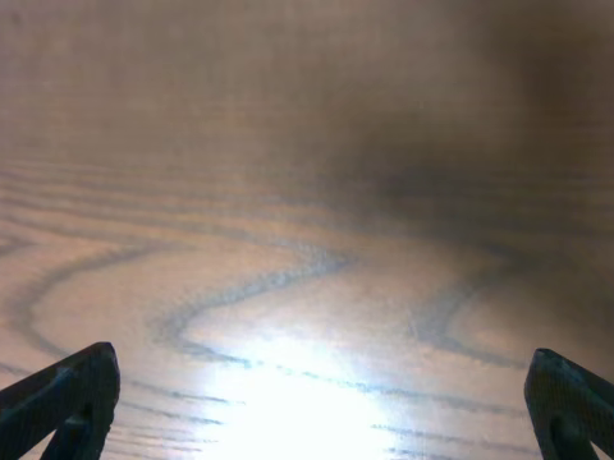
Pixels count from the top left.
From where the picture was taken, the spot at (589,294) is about 0.19 m away.
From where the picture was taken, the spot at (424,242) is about 0.21 m away.
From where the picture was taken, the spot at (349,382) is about 0.21 m away.
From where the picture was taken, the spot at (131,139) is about 0.25 m away.
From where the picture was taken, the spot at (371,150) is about 0.22 m away.
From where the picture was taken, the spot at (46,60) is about 0.26 m away.
